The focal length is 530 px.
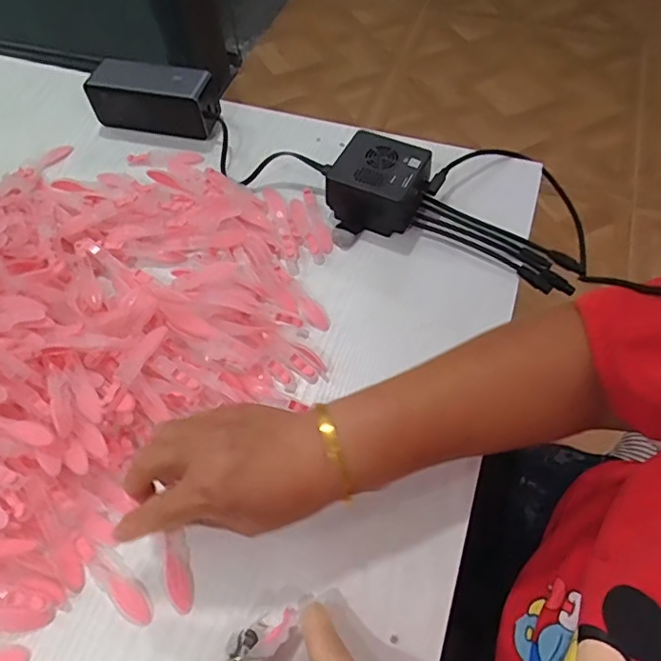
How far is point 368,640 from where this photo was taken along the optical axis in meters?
0.329

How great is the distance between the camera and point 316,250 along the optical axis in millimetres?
479

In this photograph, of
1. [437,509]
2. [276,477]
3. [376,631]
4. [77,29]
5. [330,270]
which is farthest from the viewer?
[77,29]

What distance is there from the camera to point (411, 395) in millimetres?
326

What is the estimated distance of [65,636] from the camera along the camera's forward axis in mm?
337

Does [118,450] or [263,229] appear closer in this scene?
[118,450]

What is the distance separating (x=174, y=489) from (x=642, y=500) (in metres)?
0.268

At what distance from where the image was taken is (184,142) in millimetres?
563

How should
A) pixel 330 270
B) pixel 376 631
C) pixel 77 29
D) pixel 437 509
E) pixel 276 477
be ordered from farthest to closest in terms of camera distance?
pixel 77 29, pixel 330 270, pixel 437 509, pixel 376 631, pixel 276 477

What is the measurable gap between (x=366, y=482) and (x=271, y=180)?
1.101 feet

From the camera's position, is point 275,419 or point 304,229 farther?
point 304,229

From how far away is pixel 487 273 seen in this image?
0.471 meters

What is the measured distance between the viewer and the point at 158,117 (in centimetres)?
55.4

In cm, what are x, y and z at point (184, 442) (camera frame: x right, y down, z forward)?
(-8.5, 6.5, 31.1)

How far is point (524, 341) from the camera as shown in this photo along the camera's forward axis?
1.125 feet

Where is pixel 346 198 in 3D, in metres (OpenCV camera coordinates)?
(0.014, -0.118, 0.477)

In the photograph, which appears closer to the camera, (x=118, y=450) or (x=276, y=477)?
(x=276, y=477)

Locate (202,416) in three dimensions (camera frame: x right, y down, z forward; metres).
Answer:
(-0.078, 0.053, 0.326)

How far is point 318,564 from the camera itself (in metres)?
0.351

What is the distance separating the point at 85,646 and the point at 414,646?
0.206 m

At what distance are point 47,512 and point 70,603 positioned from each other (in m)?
0.060

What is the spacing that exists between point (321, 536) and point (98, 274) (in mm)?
302

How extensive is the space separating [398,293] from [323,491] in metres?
0.207
